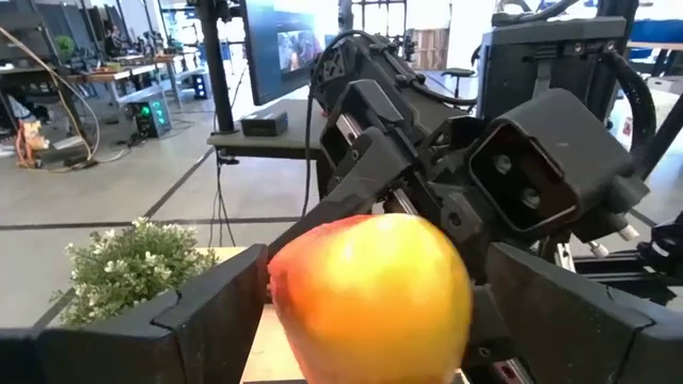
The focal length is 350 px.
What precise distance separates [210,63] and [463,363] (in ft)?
3.47

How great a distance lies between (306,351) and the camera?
0.09 meters

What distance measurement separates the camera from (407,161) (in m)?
0.17

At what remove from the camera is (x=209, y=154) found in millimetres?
4003

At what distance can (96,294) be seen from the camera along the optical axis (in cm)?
39.8

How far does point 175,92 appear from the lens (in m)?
5.23

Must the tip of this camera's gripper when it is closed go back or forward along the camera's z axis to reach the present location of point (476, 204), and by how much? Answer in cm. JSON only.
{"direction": "forward", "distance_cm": 5.2}

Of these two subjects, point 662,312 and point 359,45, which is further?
point 359,45

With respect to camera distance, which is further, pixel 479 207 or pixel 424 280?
pixel 479 207

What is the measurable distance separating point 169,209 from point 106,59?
2932mm

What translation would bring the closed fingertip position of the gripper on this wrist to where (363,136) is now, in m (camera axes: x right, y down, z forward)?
(-0.001, -0.048, 0.061)

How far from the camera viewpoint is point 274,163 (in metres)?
3.61

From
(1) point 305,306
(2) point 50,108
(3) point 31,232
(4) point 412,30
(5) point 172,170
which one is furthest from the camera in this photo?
(4) point 412,30

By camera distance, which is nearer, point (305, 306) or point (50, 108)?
point (305, 306)

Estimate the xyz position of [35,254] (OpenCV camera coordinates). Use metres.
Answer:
(-2.081, 0.399, 2.303)

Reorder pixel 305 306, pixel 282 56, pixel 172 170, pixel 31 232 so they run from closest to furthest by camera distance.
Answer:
pixel 305 306, pixel 282 56, pixel 31 232, pixel 172 170

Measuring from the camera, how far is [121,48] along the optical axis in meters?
4.63

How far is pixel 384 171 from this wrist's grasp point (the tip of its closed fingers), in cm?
6.1

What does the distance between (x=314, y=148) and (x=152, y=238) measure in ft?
1.85

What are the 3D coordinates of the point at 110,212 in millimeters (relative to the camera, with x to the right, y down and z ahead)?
(-1908, 143, 2791)

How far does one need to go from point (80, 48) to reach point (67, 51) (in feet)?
0.82

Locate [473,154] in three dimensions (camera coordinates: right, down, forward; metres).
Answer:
(0.059, -0.019, 0.157)

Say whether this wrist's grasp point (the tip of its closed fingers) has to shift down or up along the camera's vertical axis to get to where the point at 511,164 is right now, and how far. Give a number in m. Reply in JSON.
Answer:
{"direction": "up", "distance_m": 0.032}

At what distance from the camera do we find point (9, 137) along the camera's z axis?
158.09 inches

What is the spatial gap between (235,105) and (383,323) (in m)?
1.14

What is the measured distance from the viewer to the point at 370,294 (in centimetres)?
7.7

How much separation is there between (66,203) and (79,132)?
4.269 ft
